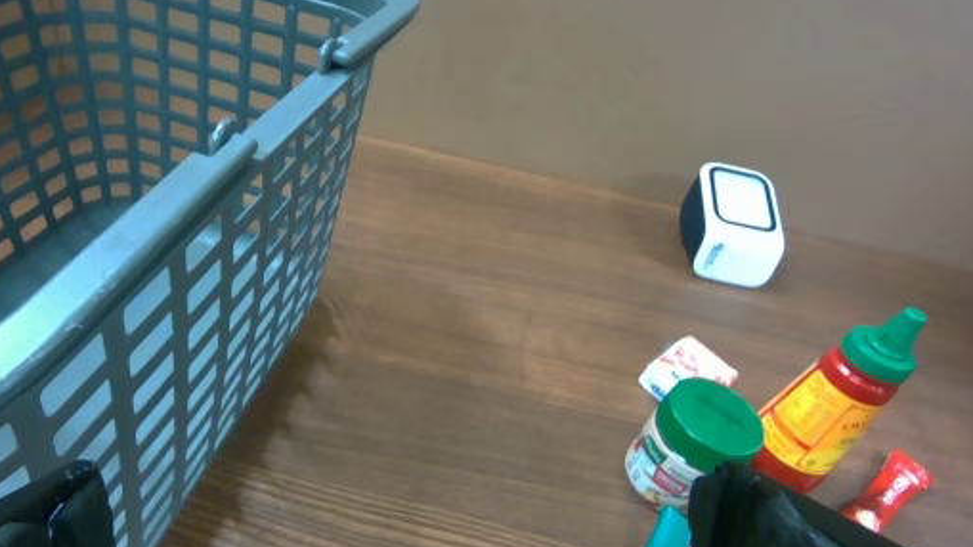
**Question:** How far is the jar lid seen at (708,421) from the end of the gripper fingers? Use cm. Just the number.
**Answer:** 38.7

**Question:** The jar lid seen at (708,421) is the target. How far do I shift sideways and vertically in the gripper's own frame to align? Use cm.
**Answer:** right 20.1, down 20.2

